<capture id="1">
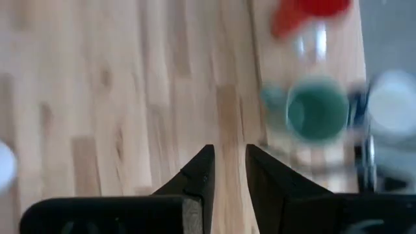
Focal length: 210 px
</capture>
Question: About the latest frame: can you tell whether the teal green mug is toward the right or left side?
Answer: right

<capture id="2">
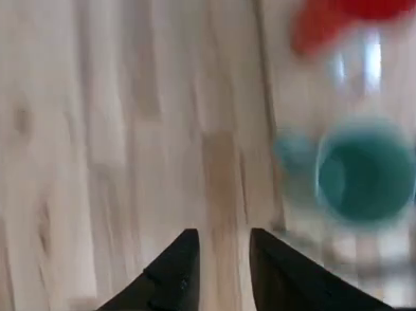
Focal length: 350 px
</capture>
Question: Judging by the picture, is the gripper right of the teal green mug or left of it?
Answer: left

